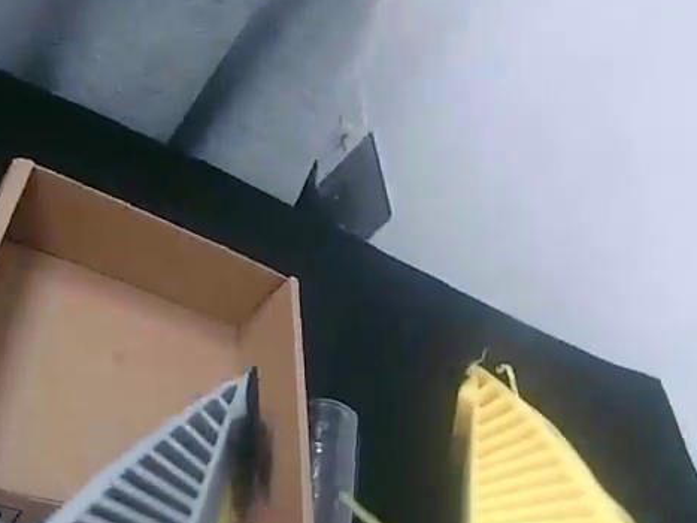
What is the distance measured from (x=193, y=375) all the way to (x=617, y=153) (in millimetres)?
746

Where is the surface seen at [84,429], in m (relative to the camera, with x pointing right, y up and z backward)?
(-0.119, -0.076, -0.303)

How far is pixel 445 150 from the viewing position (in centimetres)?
126.7

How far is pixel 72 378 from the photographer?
0.32m

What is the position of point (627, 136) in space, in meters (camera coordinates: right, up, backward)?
(0.370, 0.165, -0.917)

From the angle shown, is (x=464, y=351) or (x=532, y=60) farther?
(x=532, y=60)

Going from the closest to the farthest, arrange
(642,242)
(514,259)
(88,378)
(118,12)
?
(88,378) < (118,12) < (642,242) < (514,259)

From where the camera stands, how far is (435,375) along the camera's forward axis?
507 millimetres

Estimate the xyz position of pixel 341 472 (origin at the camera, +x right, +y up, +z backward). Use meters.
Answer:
(-0.004, -0.119, -0.379)

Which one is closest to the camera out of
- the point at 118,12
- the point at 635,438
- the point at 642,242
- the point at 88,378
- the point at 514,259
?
the point at 88,378

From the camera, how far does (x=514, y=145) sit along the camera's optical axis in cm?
110.6

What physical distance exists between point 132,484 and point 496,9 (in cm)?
128.4

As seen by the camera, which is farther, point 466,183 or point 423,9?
point 423,9

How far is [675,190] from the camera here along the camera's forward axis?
0.83m

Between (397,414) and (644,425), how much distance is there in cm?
34.4

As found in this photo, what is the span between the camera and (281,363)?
359 millimetres

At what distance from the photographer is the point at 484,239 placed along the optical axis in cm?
109.8

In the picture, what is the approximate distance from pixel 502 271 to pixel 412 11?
743 mm

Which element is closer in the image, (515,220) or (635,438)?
(635,438)

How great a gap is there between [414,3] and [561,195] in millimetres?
727

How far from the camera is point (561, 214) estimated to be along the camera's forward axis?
38.41 inches

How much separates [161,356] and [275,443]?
0.258 feet

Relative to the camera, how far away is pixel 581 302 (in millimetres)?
900
